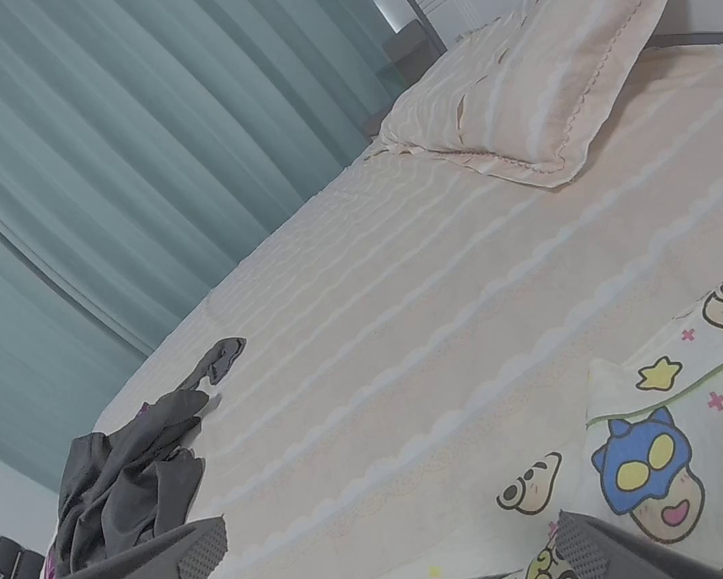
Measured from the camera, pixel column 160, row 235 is 138 centimetres away.
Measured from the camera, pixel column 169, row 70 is 116 centimetres away.
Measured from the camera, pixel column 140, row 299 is 145 centimetres away.
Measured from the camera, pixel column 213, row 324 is 84 centimetres away.
